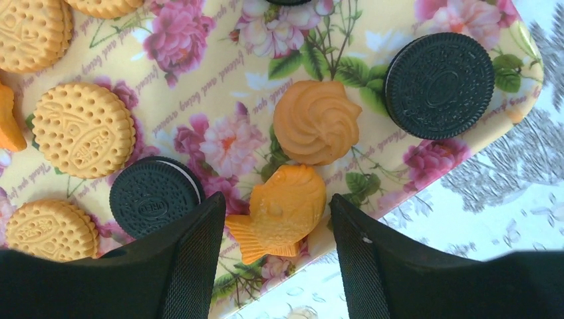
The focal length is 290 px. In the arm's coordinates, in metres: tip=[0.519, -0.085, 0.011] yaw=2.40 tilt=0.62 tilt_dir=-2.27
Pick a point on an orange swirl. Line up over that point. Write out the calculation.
Orange swirl: at (316, 113)
Spot straight below the gripper: (279, 198)
Error right in the picture ≈ 0.018 m
Error up in the picture ≈ 0.045 m
Picture right, in the arm's axes = (cos(yaw), sin(yaw)) = (cos(2.40), sin(2.40)) = (-0.737, 0.675)
Picture up, in the arm's axes = (-sin(yaw), cos(yaw)) = (-0.675, -0.737)
Move = error right × picture right + error up × picture up = 0.018 × (-0.737, 0.675) + 0.045 × (-0.675, -0.737) = (-0.044, -0.021) m
Goal = tip + move = (0.519, -0.085) + (-0.044, -0.021) = (0.475, -0.106) m
Distance to move = √((-0.044)² + (-0.021)²) = 0.049 m
Lined up to begin with (within 0.02 m)? 0.049 ≥ 0.02, so no
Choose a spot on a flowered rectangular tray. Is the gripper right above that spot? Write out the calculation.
Flowered rectangular tray: at (200, 60)
Spot straight below the gripper: (279, 198)
Error right in the picture ≈ -0.039 m
Error up in the picture ≈ 0.069 m
Picture right, in the arm's axes = (cos(yaw), sin(yaw)) = (cos(2.40), sin(2.40)) = (-0.737, 0.675)
Picture up, in the arm's axes = (-sin(yaw), cos(yaw)) = (-0.675, -0.737)
Move = error right × picture right + error up × picture up = -0.039 × (-0.737, 0.675) + 0.069 × (-0.675, -0.737) = (-0.018, -0.077) m
Goal = tip + move = (0.519, -0.085) + (-0.018, -0.077) = (0.501, -0.162) m
Distance to move = √((-0.018)² + (-0.077)²) = 0.079 m
Lined up (within 0.02 m)? 0.079 ≥ 0.02, so no
